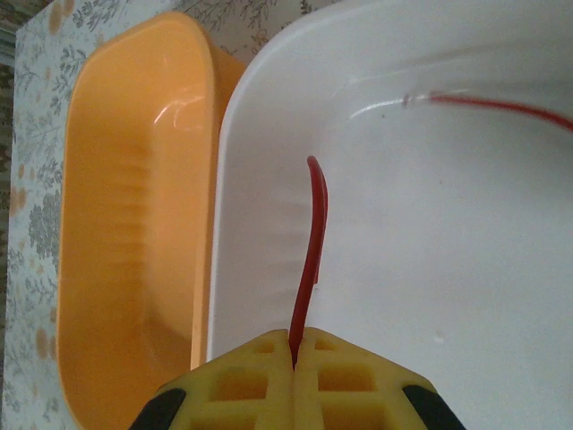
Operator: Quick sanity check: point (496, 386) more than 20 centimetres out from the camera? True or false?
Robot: False.
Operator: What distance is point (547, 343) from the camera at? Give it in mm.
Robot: About 131 millimetres.
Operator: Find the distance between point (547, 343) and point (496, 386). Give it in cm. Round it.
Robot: About 3 centimetres.
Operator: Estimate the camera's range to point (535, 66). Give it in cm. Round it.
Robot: About 14 centimetres.
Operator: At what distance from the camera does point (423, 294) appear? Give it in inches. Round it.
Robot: About 6 inches.
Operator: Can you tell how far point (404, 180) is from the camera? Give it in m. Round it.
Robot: About 0.16 metres.
